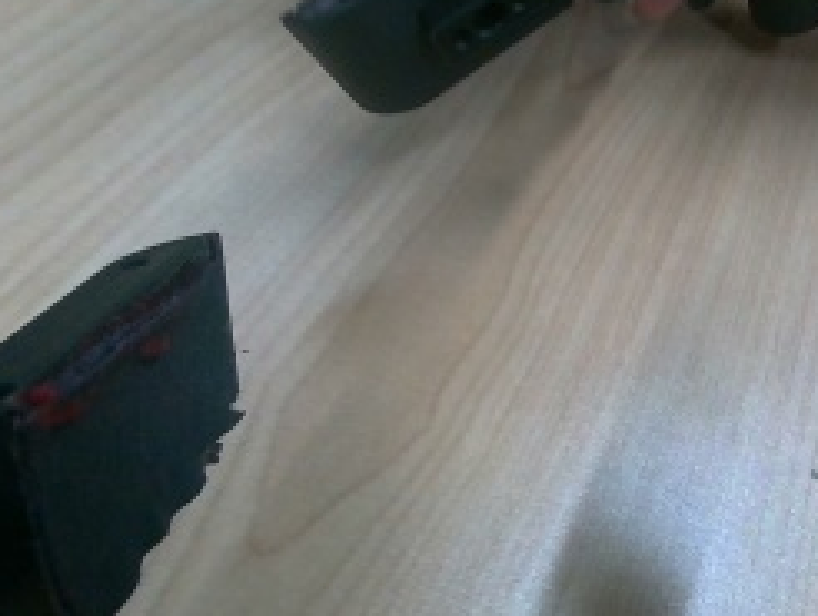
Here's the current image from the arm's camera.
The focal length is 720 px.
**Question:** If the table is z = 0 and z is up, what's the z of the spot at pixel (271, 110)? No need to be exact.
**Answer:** 0cm.

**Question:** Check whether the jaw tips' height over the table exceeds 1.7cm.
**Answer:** Yes.

